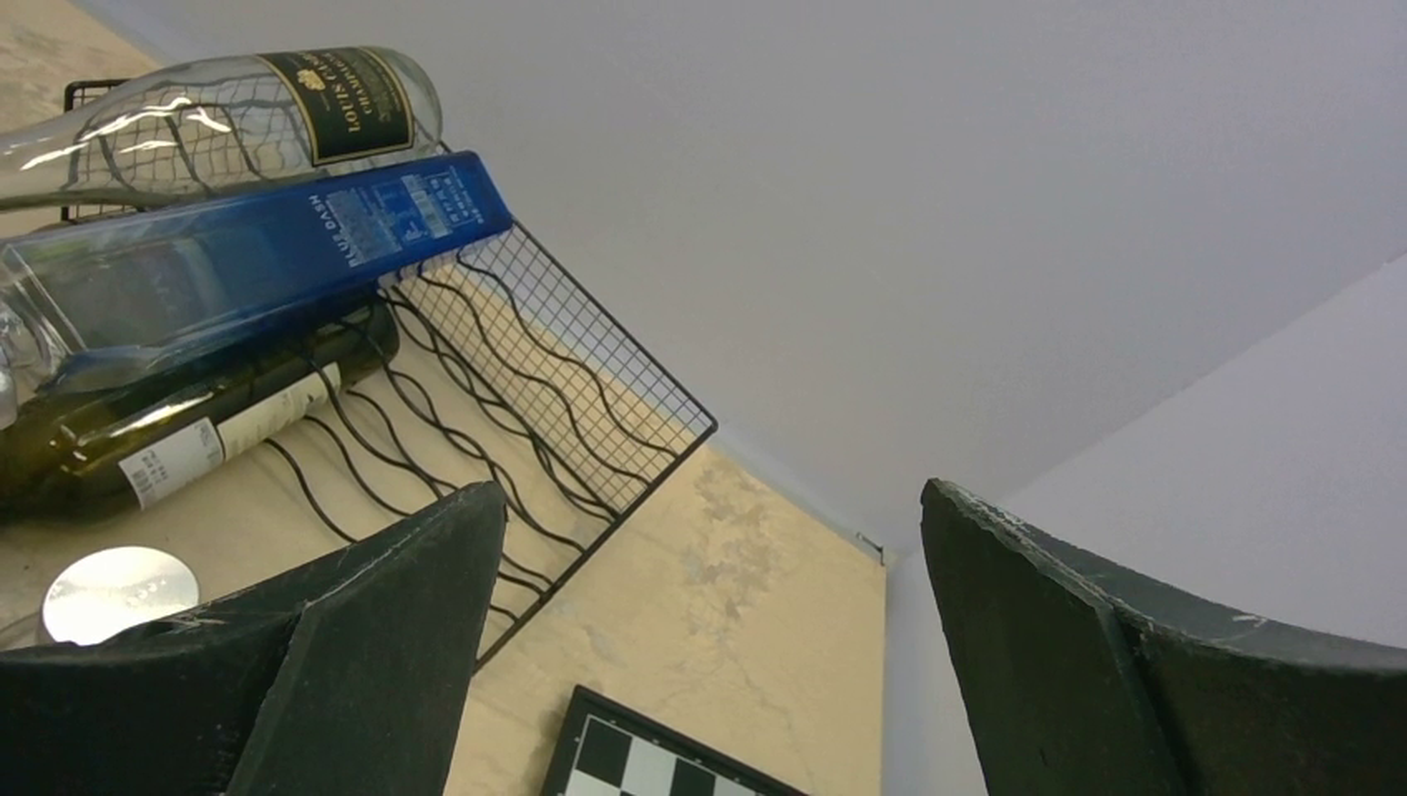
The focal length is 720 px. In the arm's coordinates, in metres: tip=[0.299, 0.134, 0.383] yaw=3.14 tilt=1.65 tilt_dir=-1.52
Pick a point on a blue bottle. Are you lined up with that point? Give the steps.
Blue bottle: pixel (133, 291)
Where the gripper would land if lowered vertically: below the picture
Offset right in the picture ≈ -0.182 m
Offset up in the picture ≈ 0.176 m
Picture right, in the arm's axes = (cos(yaw), sin(yaw)) = (cos(3.14), sin(3.14)) = (-1.000, 0.002)
Picture up, in the arm's axes = (-sin(yaw), cos(yaw)) = (-0.002, -1.000)
Move = offset right × picture right + offset up × picture up = -0.182 × (-1.000, 0.002) + 0.176 × (-0.002, -1.000) = (0.182, -0.176) m
Goal = tip + move = (0.299, 0.134) + (0.182, -0.176) = (0.481, -0.042) m
Length of the move = √(0.182² + (-0.176)²) = 0.253 m
Lined up (within 0.02 m)? 0.253 ≥ 0.02, so no
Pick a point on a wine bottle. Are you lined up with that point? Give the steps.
Wine bottle: pixel (221, 125)
Where the gripper would land if lowered vertically: below the picture
Offset right in the picture ≈ -0.206 m
Offset up in the picture ≈ 0.293 m
Picture right, in the arm's axes = (cos(yaw), sin(yaw)) = (cos(3.14), sin(3.14)) = (-1.000, 0.002)
Picture up, in the arm's axes = (-sin(yaw), cos(yaw)) = (-0.002, -1.000)
Move = offset right × picture right + offset up × picture up = -0.206 × (-1.000, 0.002) + 0.293 × (-0.002, -1.000) = (0.205, -0.293) m
Goal = tip + move = (0.299, 0.134) + (0.205, -0.293) = (0.504, -0.159) m
Length of the move = √(0.205² + (-0.293)²) = 0.358 m
Lined up (within 0.02 m)? 0.358 ≥ 0.02, so no
